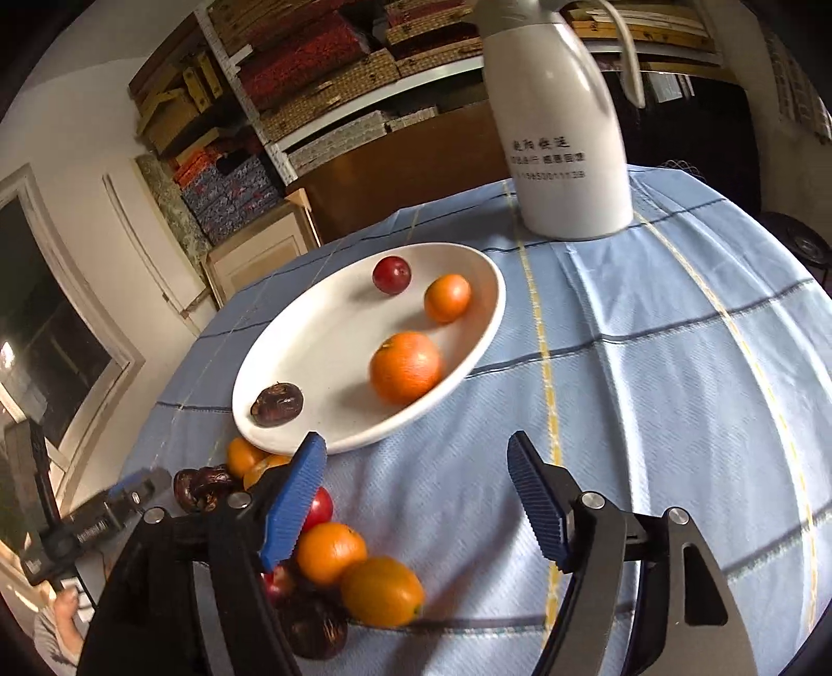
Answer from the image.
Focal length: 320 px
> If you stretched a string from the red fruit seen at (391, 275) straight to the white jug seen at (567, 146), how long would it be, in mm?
218 mm
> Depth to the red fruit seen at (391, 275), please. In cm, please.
31.1 cm
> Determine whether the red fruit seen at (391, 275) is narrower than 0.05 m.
Yes
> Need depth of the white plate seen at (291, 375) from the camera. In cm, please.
29.9 cm
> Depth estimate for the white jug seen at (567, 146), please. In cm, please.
22.8 cm
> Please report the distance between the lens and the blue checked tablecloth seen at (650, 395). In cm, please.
15.1 cm
